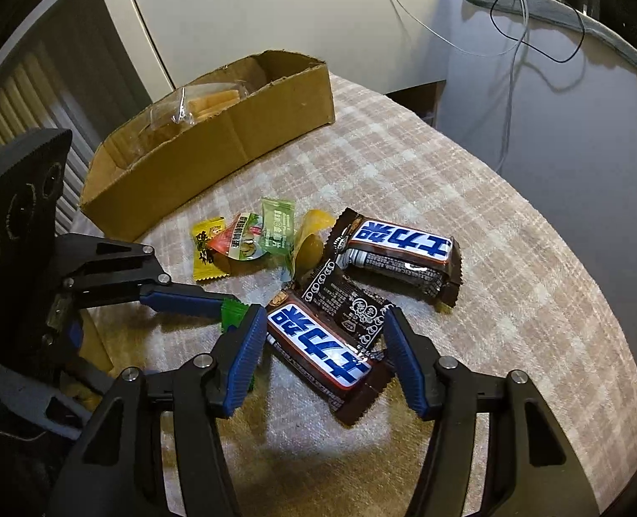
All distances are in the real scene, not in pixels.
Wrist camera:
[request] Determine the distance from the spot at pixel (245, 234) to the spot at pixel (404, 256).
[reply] 9.5 centimetres
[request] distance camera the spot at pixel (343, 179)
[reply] 18.9 centimetres
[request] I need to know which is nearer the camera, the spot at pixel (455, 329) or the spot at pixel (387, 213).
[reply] the spot at pixel (455, 329)
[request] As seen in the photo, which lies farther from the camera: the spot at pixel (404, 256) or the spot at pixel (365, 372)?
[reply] the spot at pixel (404, 256)
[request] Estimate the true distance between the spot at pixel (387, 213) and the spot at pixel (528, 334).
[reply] 12.2 centimetres
